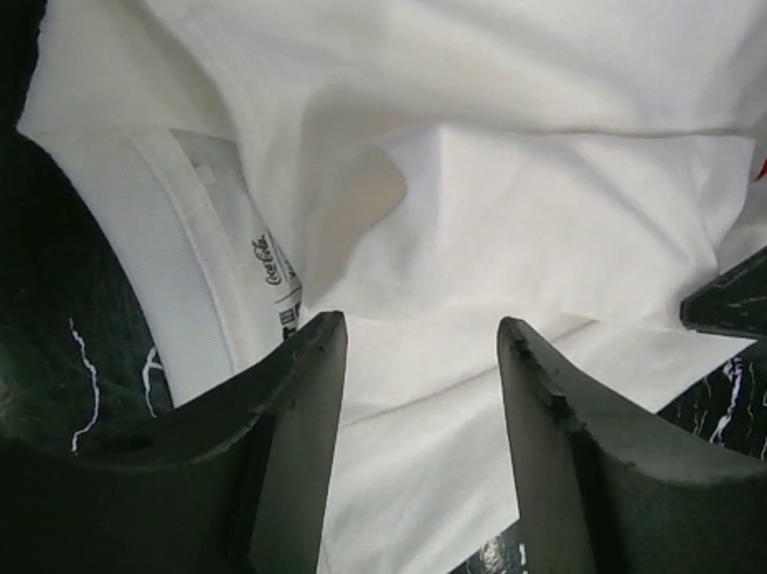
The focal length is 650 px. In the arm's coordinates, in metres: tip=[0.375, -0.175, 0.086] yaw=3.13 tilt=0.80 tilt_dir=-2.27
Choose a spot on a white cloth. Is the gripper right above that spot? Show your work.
White cloth: at (451, 142)
Going straight down, the gripper lands at: (331, 278)
Offset right in the picture ≈ 0.032 m
Offset up in the picture ≈ 0.039 m
Picture right, in the arm's axes = (cos(yaw), sin(yaw)) = (cos(3.13), sin(3.13)) = (-1.000, 0.012)
Picture up, in the arm's axes = (-sin(yaw), cos(yaw)) = (-0.012, -1.000)
Move = offset right × picture right + offset up × picture up = 0.032 × (-1.000, 0.012) + 0.039 × (-0.012, -1.000) = (-0.032, -0.039) m
New position = tip + move = (0.375, -0.175) + (-0.032, -0.039) = (0.343, -0.214) m
Distance to move = √((-0.032)² + (-0.039)²) = 0.050 m
Lined up (within 0.02 m)? 0.050 ≥ 0.02, so no
